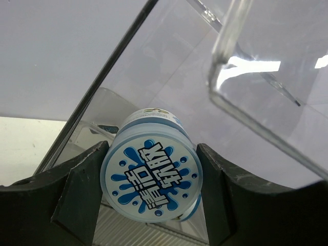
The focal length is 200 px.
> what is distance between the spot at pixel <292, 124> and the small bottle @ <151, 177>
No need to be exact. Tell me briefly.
That's roughly 42cm.
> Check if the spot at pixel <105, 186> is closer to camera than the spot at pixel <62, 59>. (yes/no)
yes
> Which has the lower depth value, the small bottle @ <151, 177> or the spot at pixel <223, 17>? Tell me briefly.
The small bottle @ <151, 177>, it seems.
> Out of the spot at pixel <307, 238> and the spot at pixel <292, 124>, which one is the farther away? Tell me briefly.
The spot at pixel <292, 124> lies farther out.
